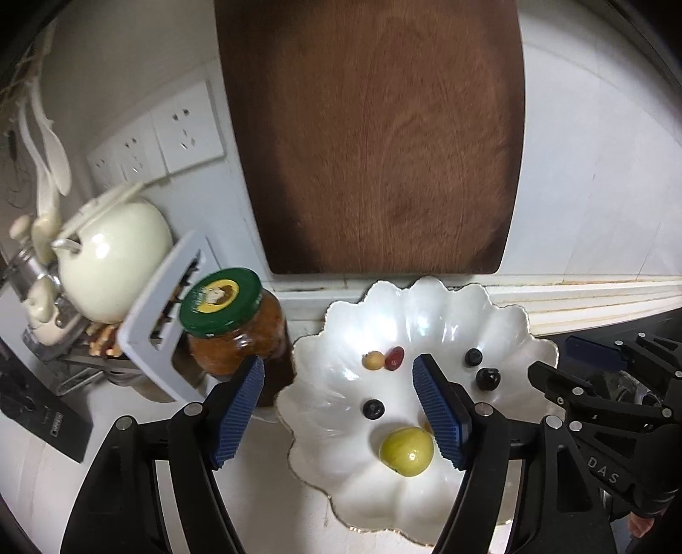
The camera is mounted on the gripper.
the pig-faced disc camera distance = can't see any pig-faced disc
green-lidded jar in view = yep
